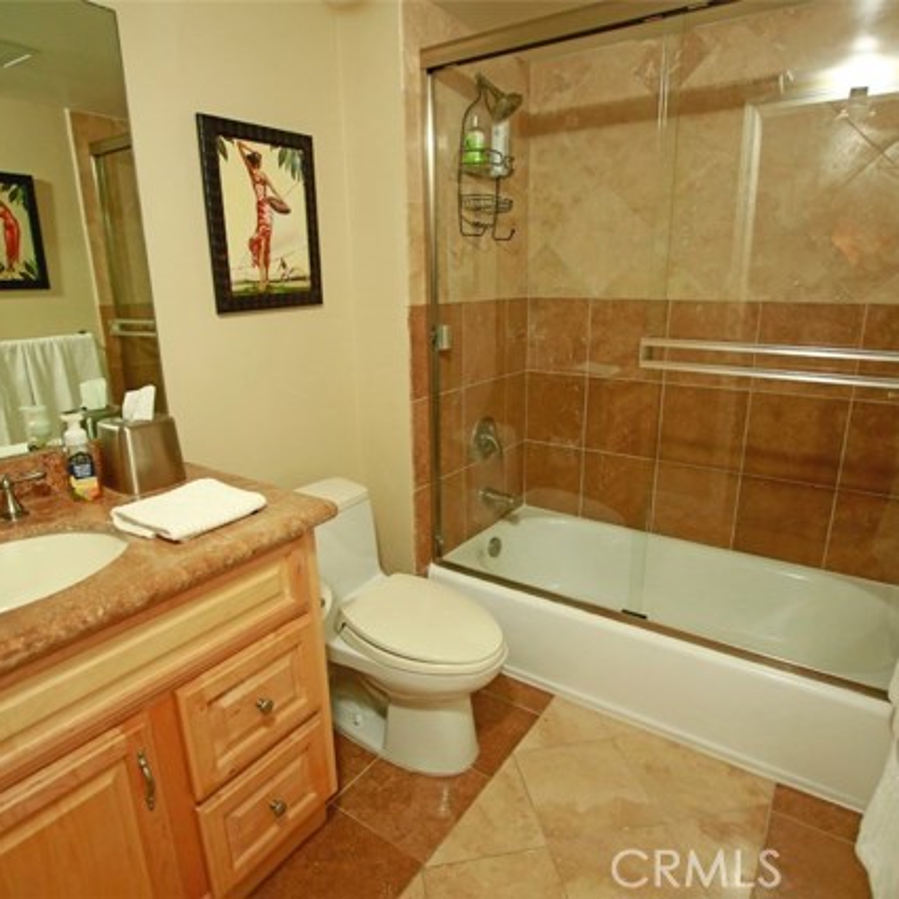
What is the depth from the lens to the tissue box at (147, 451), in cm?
137.4
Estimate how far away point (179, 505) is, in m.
1.226
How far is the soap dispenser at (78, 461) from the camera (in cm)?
133.0
